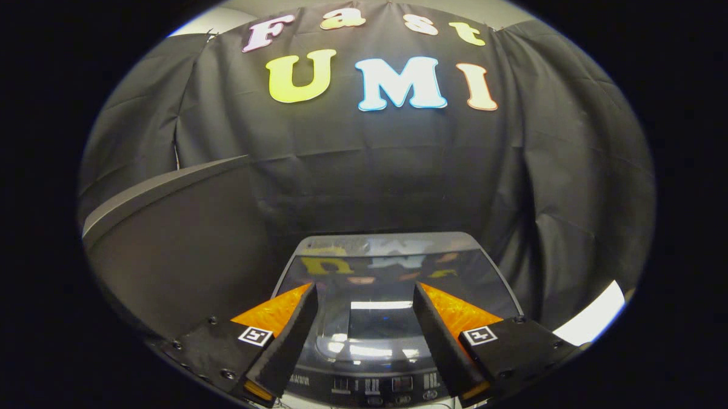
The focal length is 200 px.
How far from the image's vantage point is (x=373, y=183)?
786mm

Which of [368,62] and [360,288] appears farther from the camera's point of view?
[368,62]

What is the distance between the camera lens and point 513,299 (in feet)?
0.63

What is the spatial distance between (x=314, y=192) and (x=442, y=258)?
61.9 cm

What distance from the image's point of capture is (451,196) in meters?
0.79

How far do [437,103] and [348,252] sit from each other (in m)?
0.72

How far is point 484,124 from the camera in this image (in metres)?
0.69

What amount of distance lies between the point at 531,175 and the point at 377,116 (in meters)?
0.72

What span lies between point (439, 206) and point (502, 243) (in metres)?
0.51

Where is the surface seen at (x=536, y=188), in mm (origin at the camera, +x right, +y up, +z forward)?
(733, 85, 604)

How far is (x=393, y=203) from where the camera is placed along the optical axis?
2.652 feet

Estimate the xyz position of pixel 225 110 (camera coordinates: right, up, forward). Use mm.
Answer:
(-617, 484, 623)

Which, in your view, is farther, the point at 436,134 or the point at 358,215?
the point at 358,215

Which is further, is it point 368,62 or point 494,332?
point 368,62

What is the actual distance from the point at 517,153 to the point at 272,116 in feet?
3.65

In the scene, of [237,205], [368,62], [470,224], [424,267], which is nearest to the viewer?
[237,205]

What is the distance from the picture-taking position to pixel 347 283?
29.2 cm

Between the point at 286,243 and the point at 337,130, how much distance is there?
24.26 inches

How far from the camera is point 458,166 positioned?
750mm

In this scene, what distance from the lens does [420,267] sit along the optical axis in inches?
12.00

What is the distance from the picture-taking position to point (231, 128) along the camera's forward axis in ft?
2.18

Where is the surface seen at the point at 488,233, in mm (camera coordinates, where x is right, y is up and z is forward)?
(640, -168, 871)

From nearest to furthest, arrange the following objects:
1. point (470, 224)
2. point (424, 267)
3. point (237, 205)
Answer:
1. point (237, 205)
2. point (424, 267)
3. point (470, 224)
